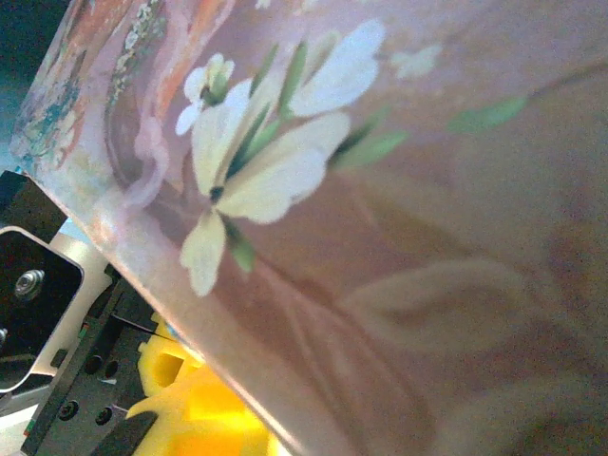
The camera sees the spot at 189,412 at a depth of 0.063 metres.
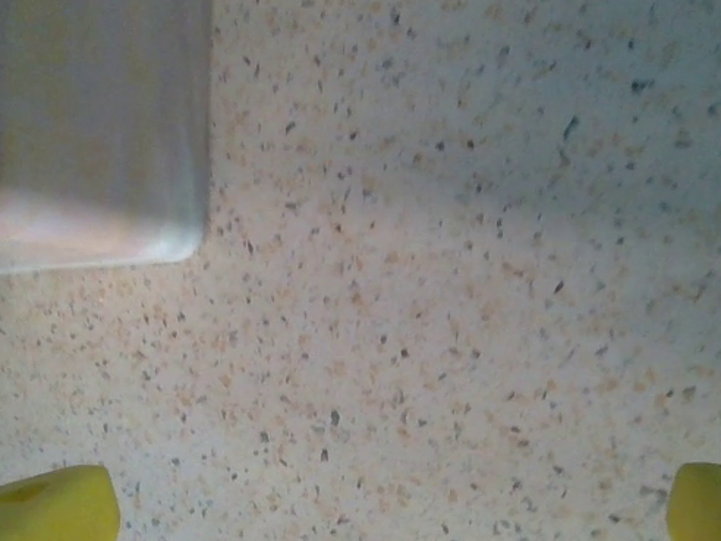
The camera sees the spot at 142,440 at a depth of 0.205 metres.
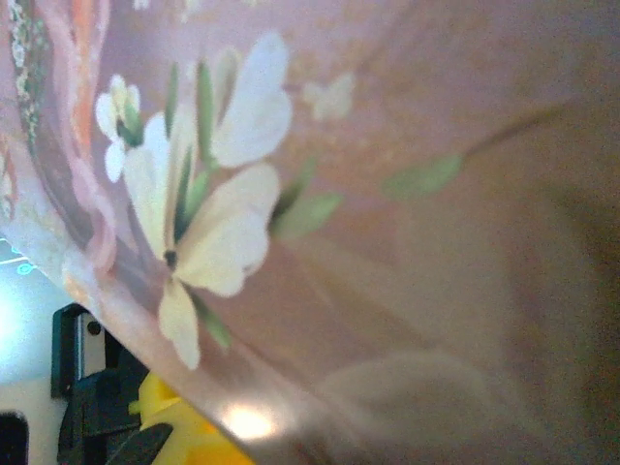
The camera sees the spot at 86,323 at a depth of 0.149 metres.
